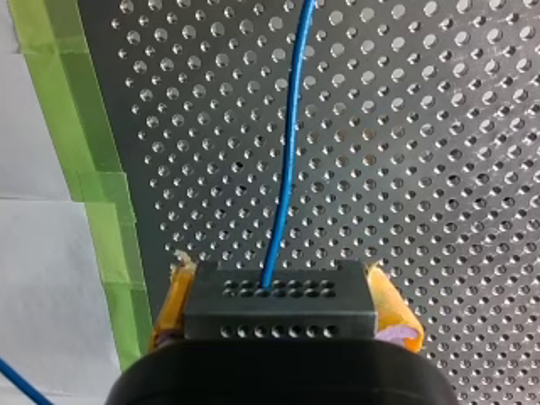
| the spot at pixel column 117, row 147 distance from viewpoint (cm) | 39.7 |
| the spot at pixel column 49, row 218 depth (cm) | 43.7 |
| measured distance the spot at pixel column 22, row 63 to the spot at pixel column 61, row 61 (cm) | 3.0 |
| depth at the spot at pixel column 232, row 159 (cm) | 39.0 |
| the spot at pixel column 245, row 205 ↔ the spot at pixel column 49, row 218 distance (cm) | 17.2 |
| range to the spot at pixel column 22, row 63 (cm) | 37.5 |
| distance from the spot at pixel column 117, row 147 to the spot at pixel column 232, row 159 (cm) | 9.0 |
